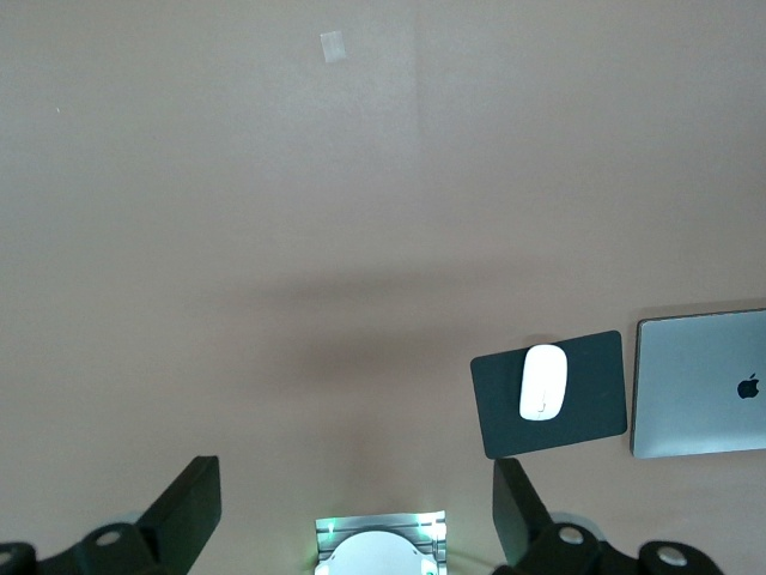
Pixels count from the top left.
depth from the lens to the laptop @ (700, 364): 62.5 centimeters
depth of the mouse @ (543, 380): 61.9 centimeters
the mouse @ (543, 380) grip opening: 5.8 centimeters
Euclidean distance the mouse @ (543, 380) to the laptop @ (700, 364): 21.7 centimeters
